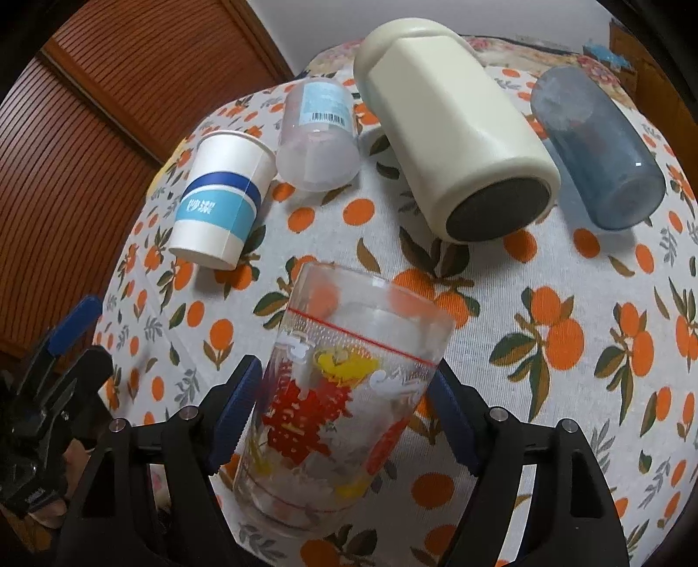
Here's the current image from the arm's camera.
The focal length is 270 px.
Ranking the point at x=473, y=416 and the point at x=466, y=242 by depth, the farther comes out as the point at x=466, y=242.
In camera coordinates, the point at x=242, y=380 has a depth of 0.089 m.
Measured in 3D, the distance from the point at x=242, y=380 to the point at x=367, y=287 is 0.056 m.
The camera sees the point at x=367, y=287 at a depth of 0.079 m.
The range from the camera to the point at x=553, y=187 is 0.081 m.
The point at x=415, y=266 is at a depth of 0.140 m.
